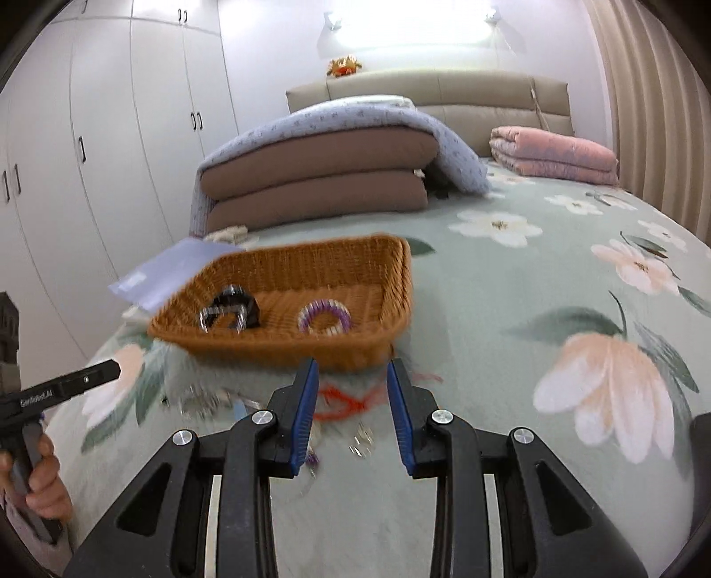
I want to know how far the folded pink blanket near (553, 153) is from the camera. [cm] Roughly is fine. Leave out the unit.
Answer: 83
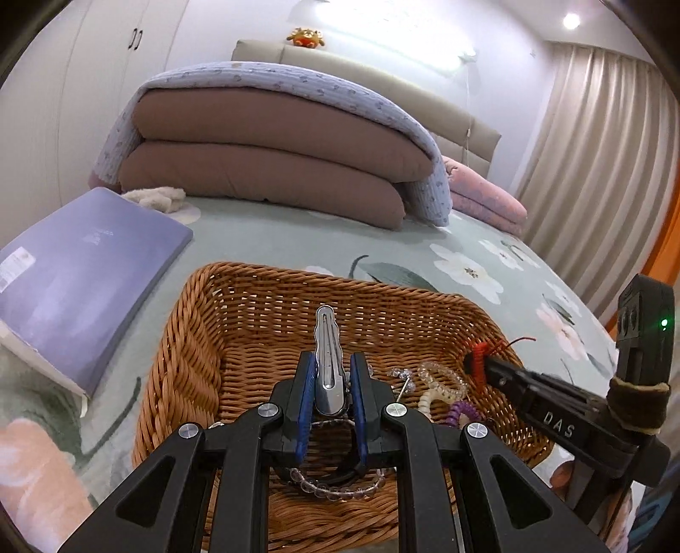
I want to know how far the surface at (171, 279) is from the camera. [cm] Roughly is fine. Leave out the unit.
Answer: 25
